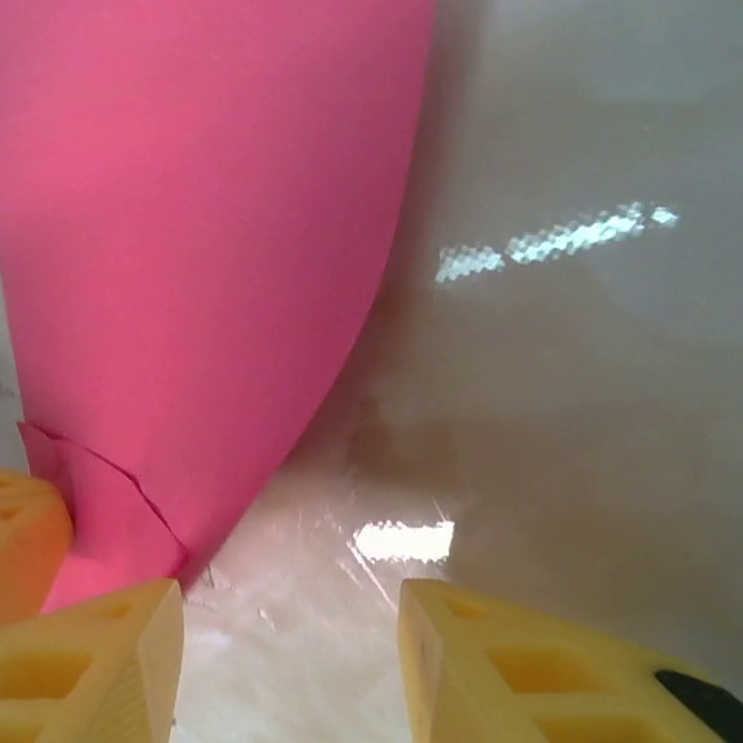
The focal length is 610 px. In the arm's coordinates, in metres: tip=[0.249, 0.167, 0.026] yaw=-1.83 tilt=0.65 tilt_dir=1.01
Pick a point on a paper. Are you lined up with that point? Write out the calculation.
Paper: at (197, 161)
Going straight down, the gripper lands at: (349, 558)
Offset right in the image ≈ -0.026 m
Offset up in the image ≈ 0.066 m
Image right, in the arm's axes = (cos(yaw), sin(yaw)) = (cos(-1.83), sin(-1.83)) = (-0.256, -0.967)
Image up, in the arm's axes = (-sin(yaw), cos(yaw)) = (0.967, -0.256)
Move = offset right · image right + offset up · image up = -0.026 · (-0.256, -0.967) + 0.066 · (0.967, -0.256) = (0.070, 0.008) m
Target = tip + move = (0.249, 0.167) + (0.070, 0.008) = (0.319, 0.175) m
Distance to move = √(0.070² + 0.008²) = 0.070 m
Lined up (within 0.02 m)? 0.070 ≥ 0.02, so no
